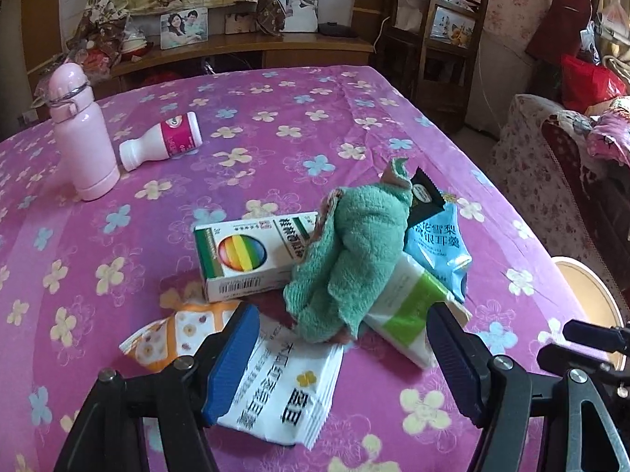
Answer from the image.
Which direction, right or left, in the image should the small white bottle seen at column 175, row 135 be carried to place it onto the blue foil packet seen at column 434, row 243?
right
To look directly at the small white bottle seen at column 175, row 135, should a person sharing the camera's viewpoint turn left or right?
left
